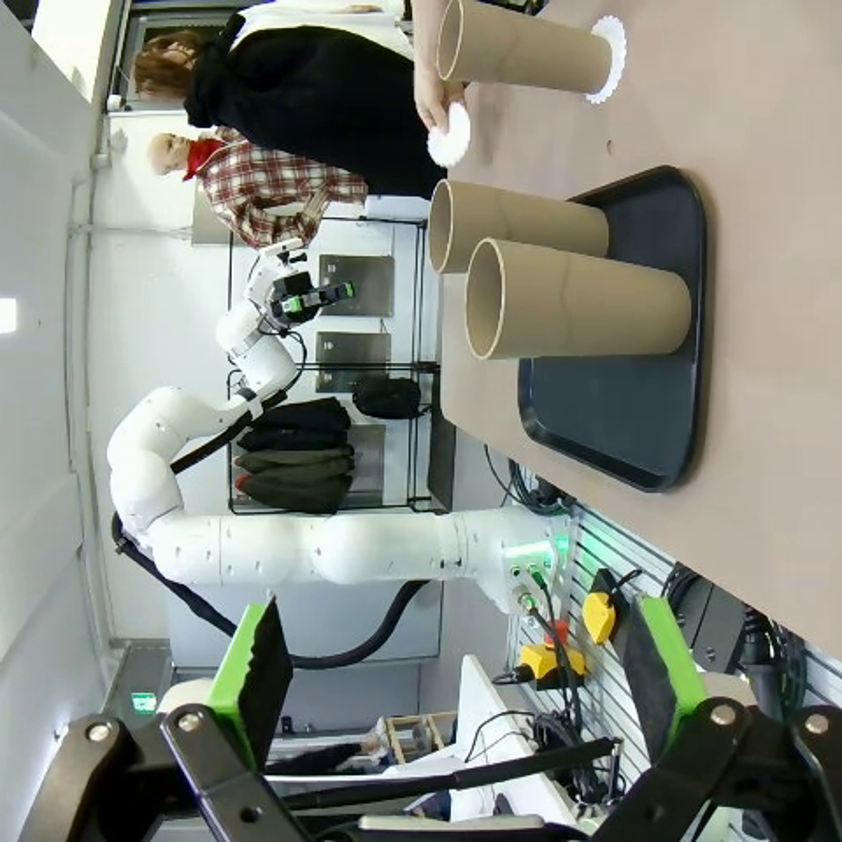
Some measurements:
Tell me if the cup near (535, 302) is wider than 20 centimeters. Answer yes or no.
no
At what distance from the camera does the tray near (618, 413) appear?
56.4 centimeters
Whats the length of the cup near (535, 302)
17.2 centimeters
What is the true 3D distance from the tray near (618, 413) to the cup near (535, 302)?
19.8 centimeters
